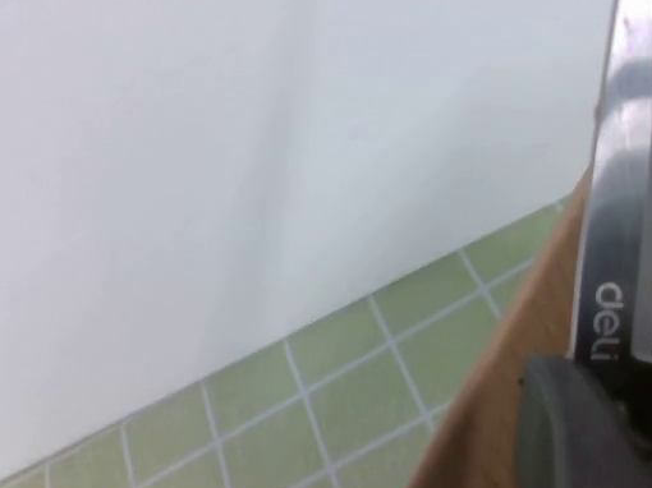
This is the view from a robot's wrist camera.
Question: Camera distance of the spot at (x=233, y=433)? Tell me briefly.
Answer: It's 41.2cm away.

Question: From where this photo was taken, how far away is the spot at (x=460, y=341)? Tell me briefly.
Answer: Depth: 37.7cm.

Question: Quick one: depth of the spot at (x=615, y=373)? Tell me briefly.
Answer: That's 10.3cm.

